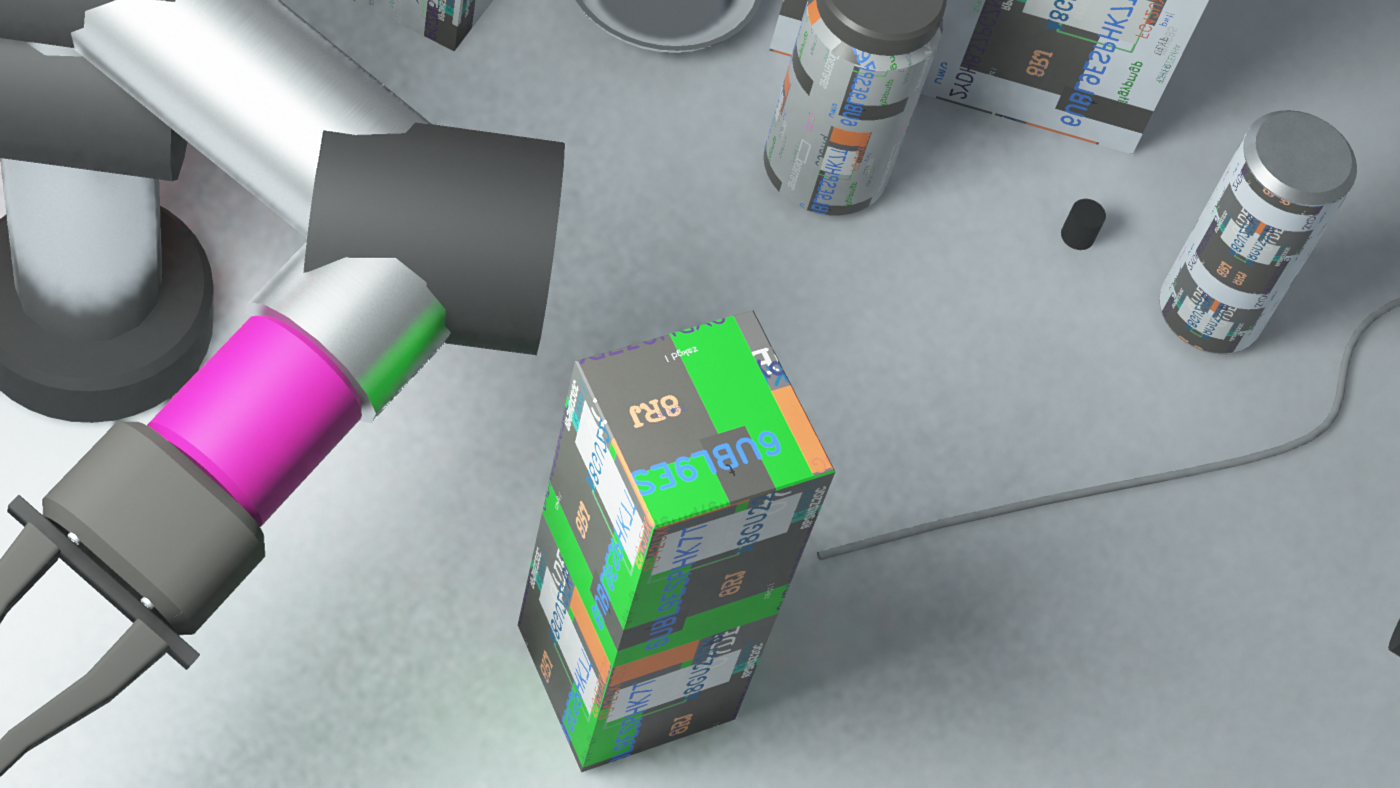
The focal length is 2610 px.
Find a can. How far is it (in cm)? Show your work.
Pixel: (1257, 230)
Edges: (1207, 203), (1304, 261)
Size in pixels = √((1304 − 1207)² + (261 − 203)²) = 113 px
Actual size ≈ 5.2 cm
Distance = focal length × actual size ÷ size in pixels = 2610 × 5.2 ÷ 113 = 120.1 cm
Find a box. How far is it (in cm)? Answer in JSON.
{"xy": [668, 535], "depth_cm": 93.7}
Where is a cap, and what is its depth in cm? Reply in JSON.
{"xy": [1083, 224], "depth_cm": 128.1}
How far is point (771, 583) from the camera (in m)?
1.02
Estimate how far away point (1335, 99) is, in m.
1.38
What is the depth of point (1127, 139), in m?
1.33
